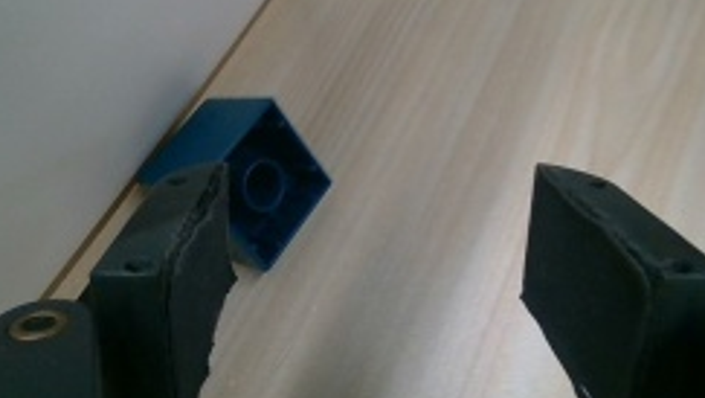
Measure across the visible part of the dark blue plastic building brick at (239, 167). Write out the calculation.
True size ≈ 3.8 cm
Edge pixels: (187, 126), (303, 218)
Apparent size = sqrt((303 - 187)^2 + (218 - 126)^2) = 148 px
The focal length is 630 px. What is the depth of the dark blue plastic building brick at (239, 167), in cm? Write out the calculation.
Distance from the camera = focal length * true size / apparent size = 630 * 3.8 / 148 = 16.2 cm
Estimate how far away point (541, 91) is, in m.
0.203
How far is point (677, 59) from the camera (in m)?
0.215
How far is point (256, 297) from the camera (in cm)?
16.4
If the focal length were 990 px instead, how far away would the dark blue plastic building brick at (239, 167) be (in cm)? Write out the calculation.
Distance from the camera = focal length * true size / apparent size = 990 * 3.8 / 148 = 25.4 cm
